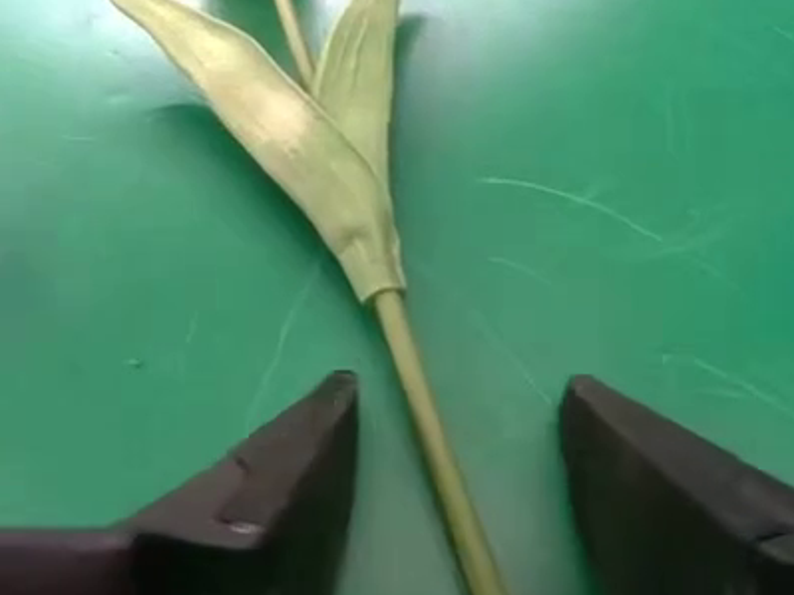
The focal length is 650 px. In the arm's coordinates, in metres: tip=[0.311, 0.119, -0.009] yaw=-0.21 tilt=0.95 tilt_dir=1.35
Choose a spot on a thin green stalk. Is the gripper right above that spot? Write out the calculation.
Thin green stalk: pixel (484, 582)
Where the gripper would land: (441, 405)
Offset right in the image ≈ 0.004 m
Offset up in the image ≈ -0.029 m
Image right, in the arm's axes = (cos(yaw), sin(yaw)) = (cos(-0.21), sin(-0.21)) = (0.978, -0.208)
Image up, in the arm's axes = (-sin(yaw), cos(yaw)) = (0.208, 0.978)
Move = offset right × image right + offset up × image up = 0.004 × (0.978, -0.208) + (-0.029) × (0.208, 0.978) = (-0.002, -0.029) m
Target = tip + move = (0.311, 0.119) + (-0.002, -0.029) = (0.309, 0.090) m
Distance to move = √((-0.002)² + (-0.029)²) = 0.029 m
Lined up (within 0.02 m)? 0.029 ≥ 0.02, so no
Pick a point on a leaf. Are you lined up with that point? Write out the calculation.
Leaf: pixel (271, 116)
Where the gripper would land: (441, 405)
Offset right in the image ≈ -0.030 m
Offset up in the image ≈ 0.046 m
Image right, in the arm's axes = (cos(yaw), sin(yaw)) = (cos(-0.21), sin(-0.21)) = (0.978, -0.208)
Image up, in the arm's axes = (-sin(yaw), cos(yaw)) = (0.208, 0.978)
Move = offset right × image right + offset up × image up = -0.030 × (0.978, -0.208) + 0.046 × (0.208, 0.978) = (-0.020, 0.051) m
Target = tip + move = (0.311, 0.119) + (-0.020, 0.051) = (0.291, 0.170) m
Distance to move = √((-0.020)² + 0.051²) = 0.055 m
Lined up (within 0.02 m)? 0.055 ≥ 0.02, so no
